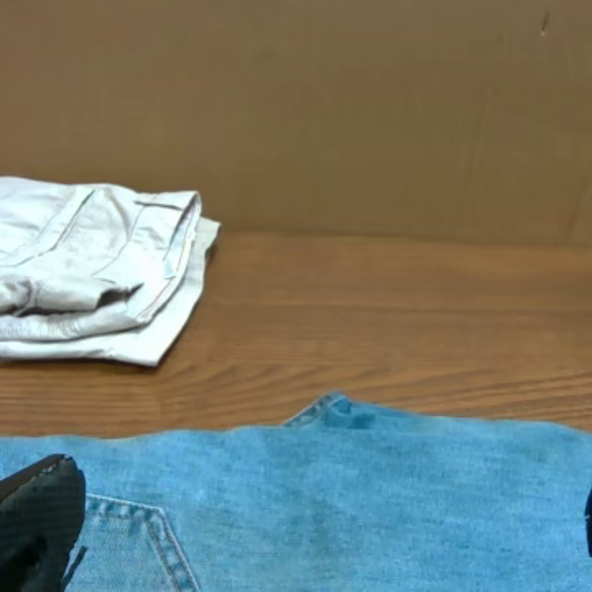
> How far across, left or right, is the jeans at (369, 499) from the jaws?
0.7 inches right to line up with the jeans at (369, 499).
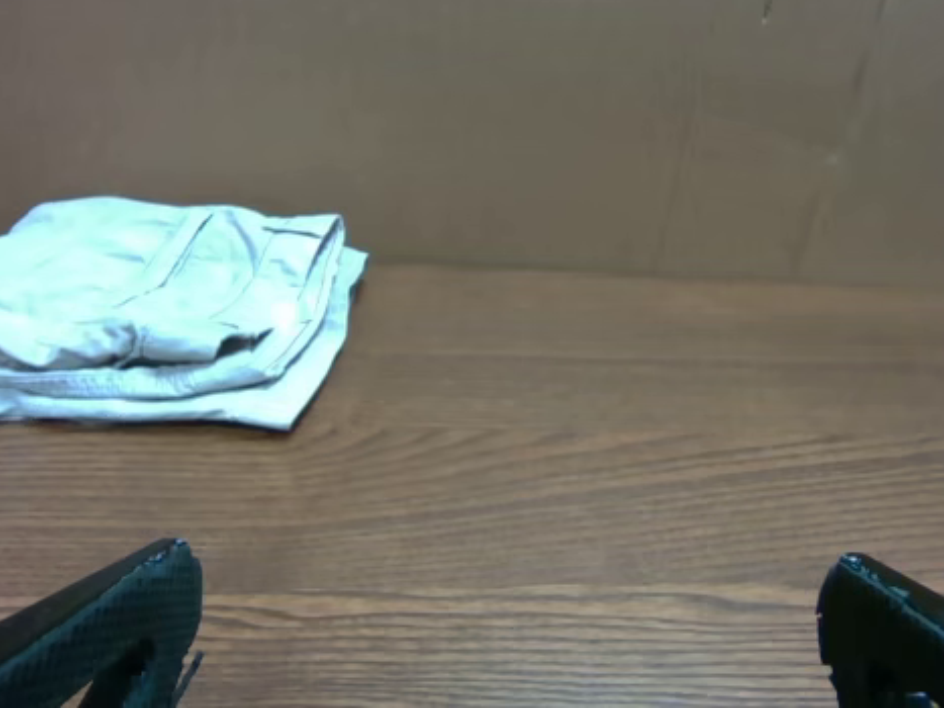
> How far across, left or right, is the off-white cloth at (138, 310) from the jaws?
9.4 inches left to line up with the off-white cloth at (138, 310).
